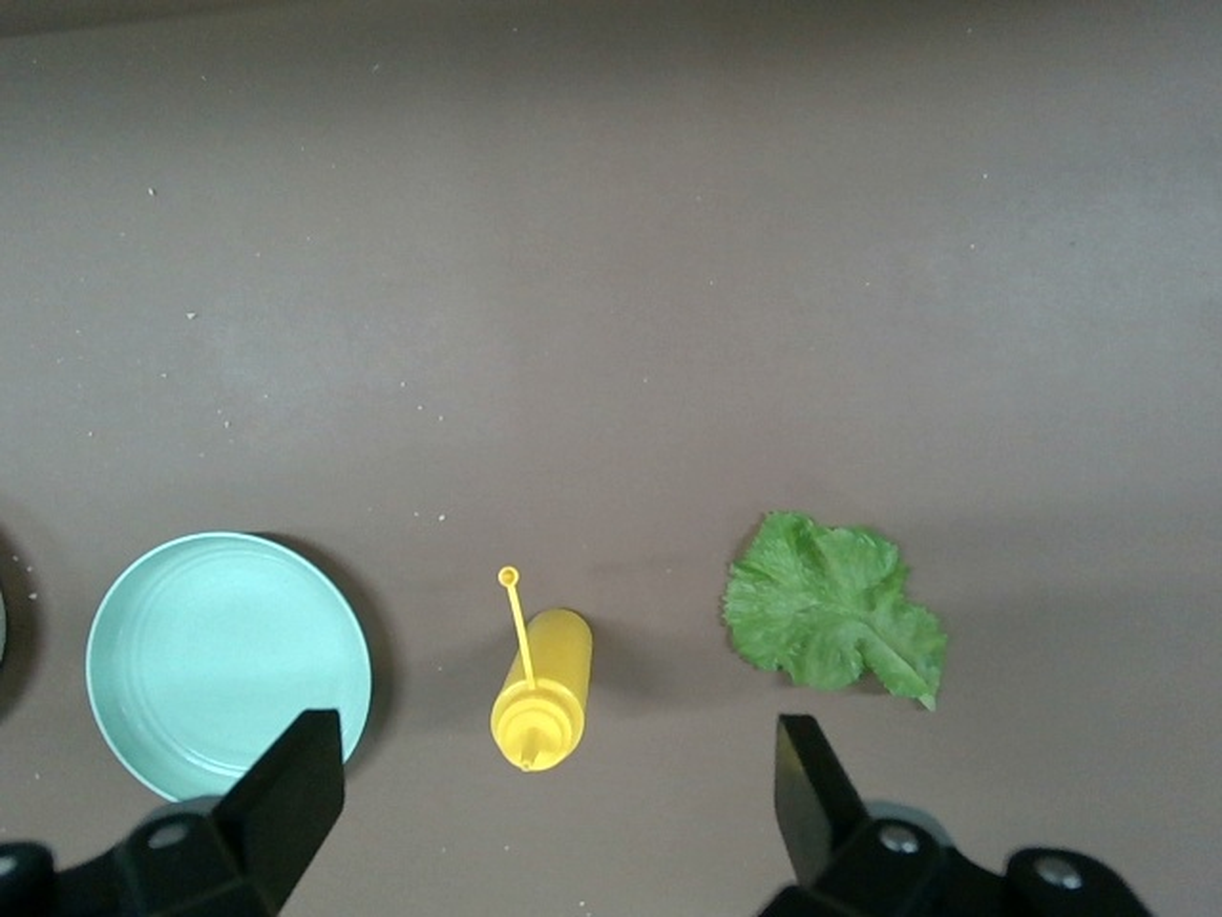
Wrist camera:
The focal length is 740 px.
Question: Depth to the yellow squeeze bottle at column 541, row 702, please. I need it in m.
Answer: 0.366 meters.

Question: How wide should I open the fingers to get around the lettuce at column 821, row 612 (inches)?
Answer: 5.9 inches.

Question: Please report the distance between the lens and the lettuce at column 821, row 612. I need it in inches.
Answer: 19.5 inches.

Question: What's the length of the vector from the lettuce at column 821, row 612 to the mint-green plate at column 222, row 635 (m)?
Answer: 0.418 meters.

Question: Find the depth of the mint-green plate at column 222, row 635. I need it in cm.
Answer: 52.0 centimeters.

